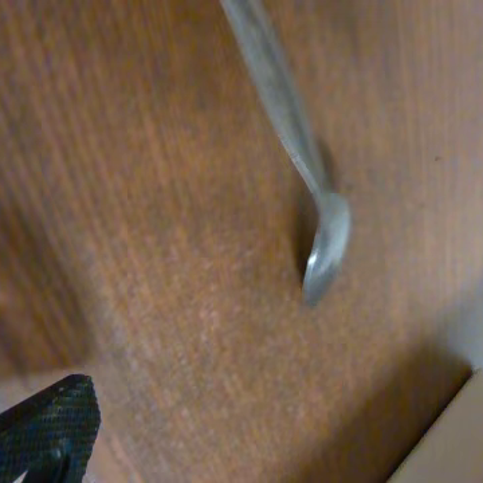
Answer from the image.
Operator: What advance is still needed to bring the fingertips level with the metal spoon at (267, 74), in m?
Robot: Around 0.060 meters forward.
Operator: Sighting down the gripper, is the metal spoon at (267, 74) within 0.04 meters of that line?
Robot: no
